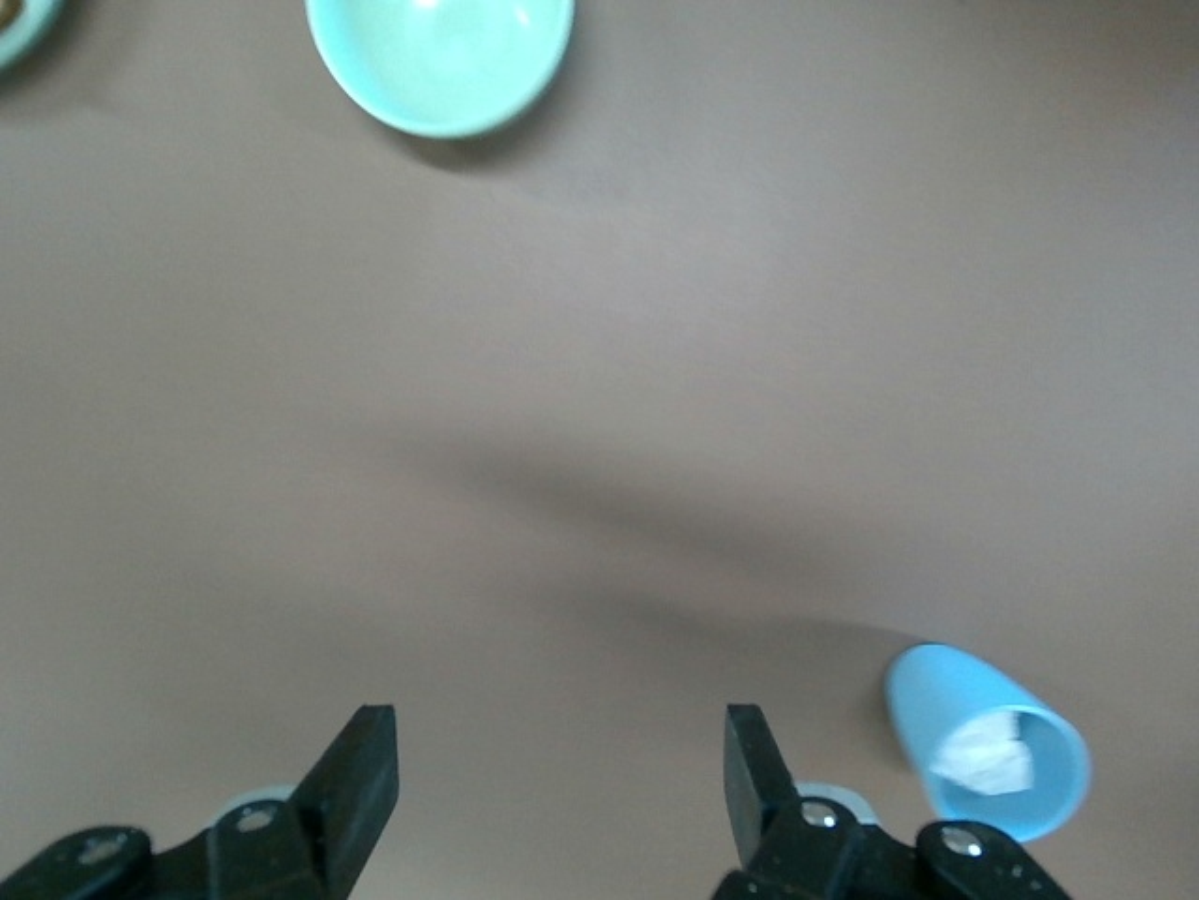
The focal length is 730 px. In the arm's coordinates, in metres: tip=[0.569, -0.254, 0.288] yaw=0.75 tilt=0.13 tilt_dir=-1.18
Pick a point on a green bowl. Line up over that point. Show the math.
Green bowl: at (435, 66)
Going straight down, the gripper lands at: (609, 461)
Gap right in the image: about -0.094 m
Gap up in the image: about 0.229 m
Image right, in the arm's axes = (cos(yaw), sin(yaw)) = (cos(0.75), sin(0.75)) = (0.732, 0.682)
Image up, in the arm's axes = (-sin(yaw), cos(yaw)) = (-0.682, 0.732)
Move = gap right * image right + gap up * image up = -0.094 * (0.732, 0.682) + 0.229 * (-0.682, 0.732) = (-0.225, 0.104) m
New position = tip + move = (0.569, -0.254) + (-0.225, 0.104) = (0.344, -0.150) m
Distance to move = sqrt((-0.225)^2 + 0.104^2) = 0.248 m
Lined up before the move (within 0.02 m)? 0.248 >= 0.02, so no
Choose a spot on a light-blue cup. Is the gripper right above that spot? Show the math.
Light-blue cup: at (939, 685)
Going straight down, the gripper lands at: (609, 461)
Gap right in the image: about 0.186 m
Gap up in the image: about -0.117 m
Image right, in the arm's axes = (cos(yaw), sin(yaw)) = (cos(0.75), sin(0.75)) = (0.732, 0.682)
Image up, in the arm's axes = (-sin(yaw), cos(yaw)) = (-0.682, 0.732)
Move = gap right * image right + gap up * image up = 0.186 * (0.732, 0.682) + (-0.117) * (-0.682, 0.732) = (0.216, 0.041) m
New position = tip + move = (0.569, -0.254) + (0.216, 0.041) = (0.785, -0.213) m
Distance to move = sqrt(0.216^2 + 0.041^2) = 0.220 m
Lined up (within 0.02 m)? 0.220 >= 0.02, so no
